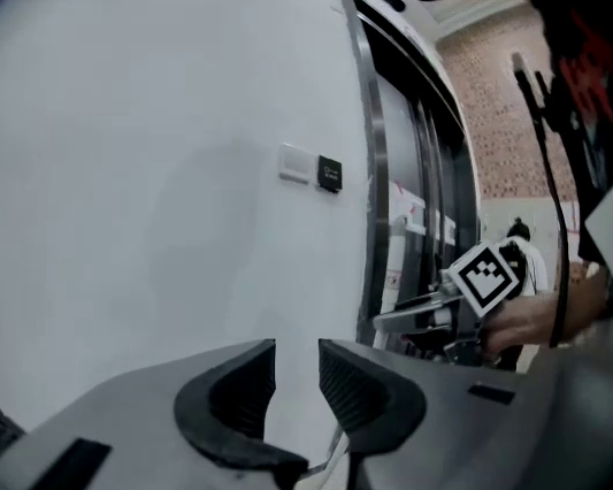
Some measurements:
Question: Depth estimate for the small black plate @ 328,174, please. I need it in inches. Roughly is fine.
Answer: 19

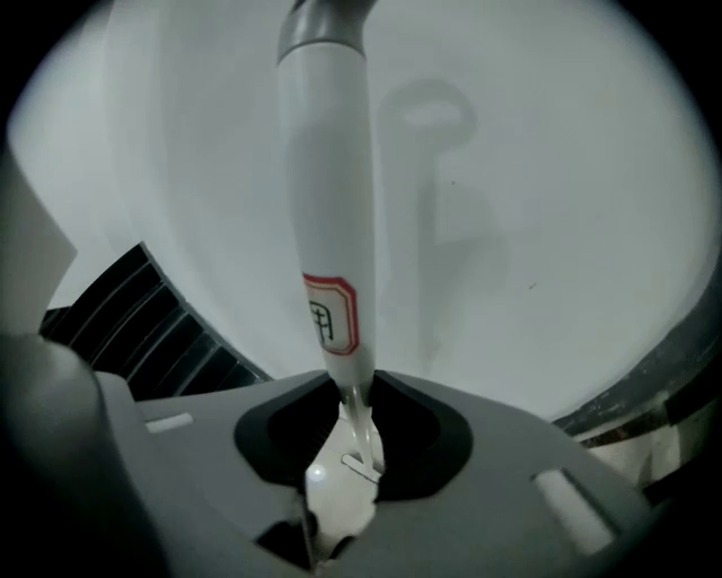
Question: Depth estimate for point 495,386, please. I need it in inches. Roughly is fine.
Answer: 5

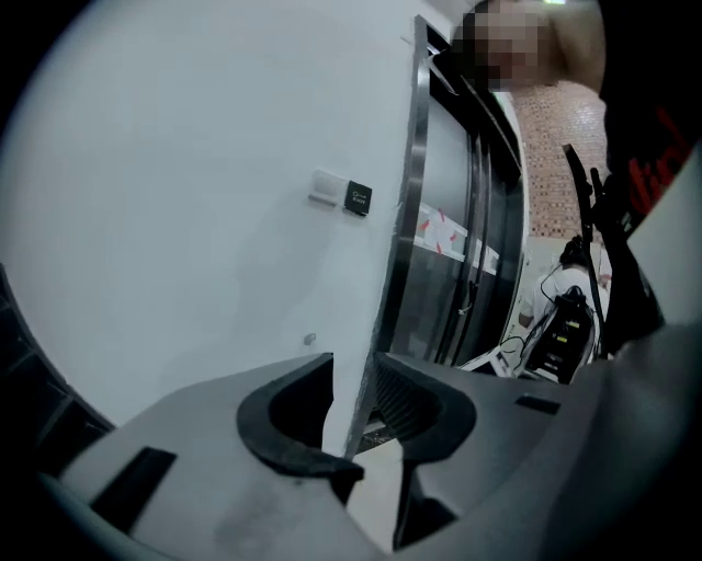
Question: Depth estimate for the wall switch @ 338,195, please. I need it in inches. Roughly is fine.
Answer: 17

